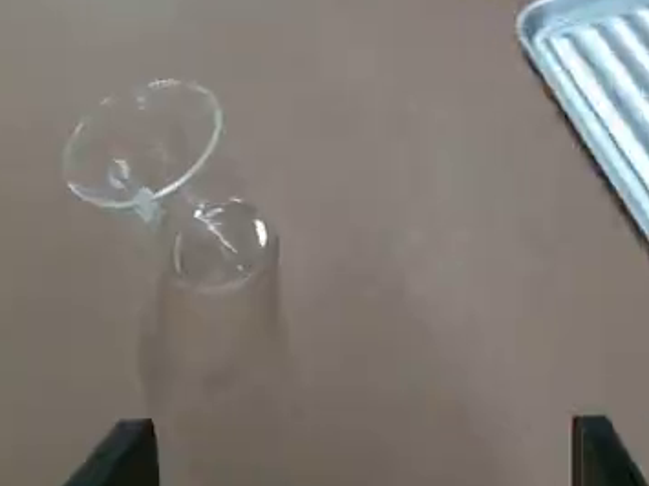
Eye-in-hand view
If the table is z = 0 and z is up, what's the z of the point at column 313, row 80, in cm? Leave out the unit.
0.0
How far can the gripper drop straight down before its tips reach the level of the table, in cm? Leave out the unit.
17.5
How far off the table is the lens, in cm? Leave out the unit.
32.9
